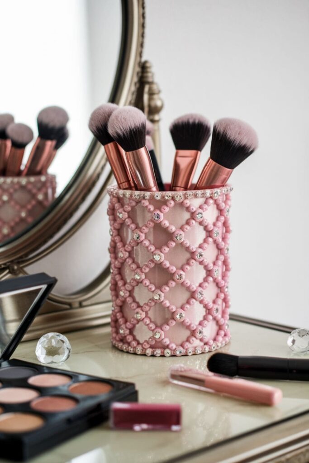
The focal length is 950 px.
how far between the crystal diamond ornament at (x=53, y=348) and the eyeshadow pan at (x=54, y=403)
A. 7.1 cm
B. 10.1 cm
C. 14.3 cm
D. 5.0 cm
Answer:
B
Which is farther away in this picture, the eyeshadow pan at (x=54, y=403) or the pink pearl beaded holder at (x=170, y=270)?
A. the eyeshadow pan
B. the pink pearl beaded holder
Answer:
B
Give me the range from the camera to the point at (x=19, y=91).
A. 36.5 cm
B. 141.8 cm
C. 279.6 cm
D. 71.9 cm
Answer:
D
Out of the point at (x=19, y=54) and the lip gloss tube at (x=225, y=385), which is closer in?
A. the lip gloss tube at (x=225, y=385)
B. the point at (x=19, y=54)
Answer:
A
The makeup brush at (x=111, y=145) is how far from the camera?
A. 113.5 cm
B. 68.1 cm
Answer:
B
